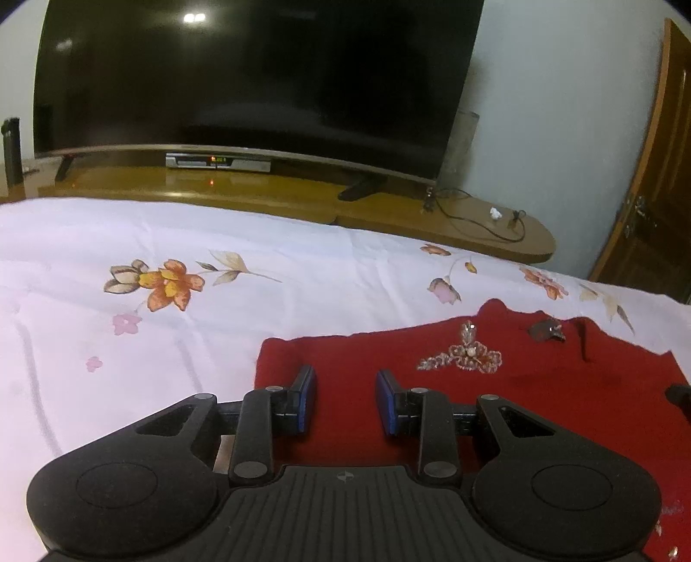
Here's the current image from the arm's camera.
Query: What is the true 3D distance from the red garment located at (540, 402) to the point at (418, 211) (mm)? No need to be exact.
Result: 614 mm
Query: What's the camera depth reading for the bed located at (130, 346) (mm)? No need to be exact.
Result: 147 mm
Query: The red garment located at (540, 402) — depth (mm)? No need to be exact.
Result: 156 mm
